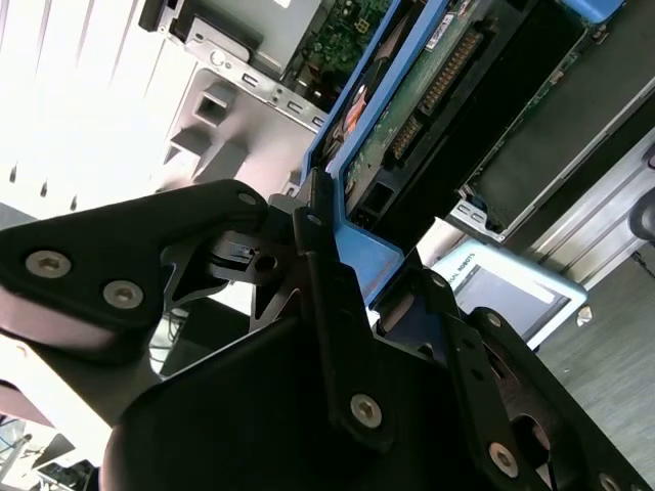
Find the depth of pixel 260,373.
7.1 cm or so.
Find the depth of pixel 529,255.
56.4 cm or so.
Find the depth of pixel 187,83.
46.0 cm or so.
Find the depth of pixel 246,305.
63.0 cm or so.
